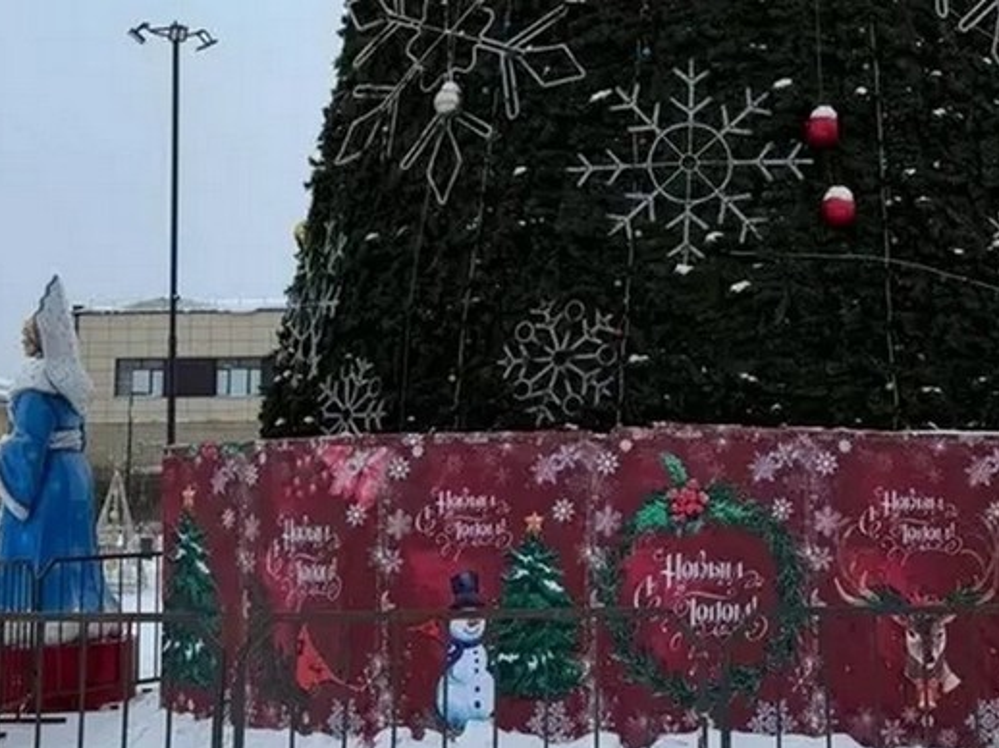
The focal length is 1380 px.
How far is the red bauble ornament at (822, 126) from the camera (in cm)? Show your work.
Opposite edges: (821, 104), (821, 148)
Actual span ~ 28.4 cm
Span in the image = 148 - 104 = 44 px
Distance = focal length * actual span / span in the image = 1380 * 28.4 / 44 = 890.7 cm
